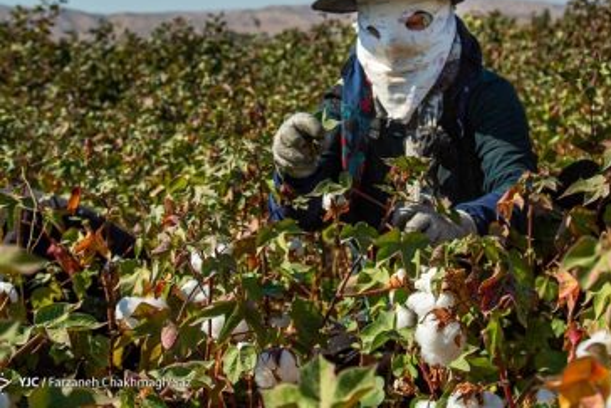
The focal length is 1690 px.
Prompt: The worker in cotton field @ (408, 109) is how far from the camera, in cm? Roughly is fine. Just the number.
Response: 364

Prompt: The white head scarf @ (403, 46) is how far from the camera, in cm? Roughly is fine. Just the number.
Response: 362

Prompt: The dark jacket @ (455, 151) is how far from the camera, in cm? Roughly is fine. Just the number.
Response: 362

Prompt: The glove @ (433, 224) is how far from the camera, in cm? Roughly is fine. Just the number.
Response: 292

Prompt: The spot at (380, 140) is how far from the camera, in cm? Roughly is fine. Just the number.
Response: 365

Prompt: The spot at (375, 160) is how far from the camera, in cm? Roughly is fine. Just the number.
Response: 365

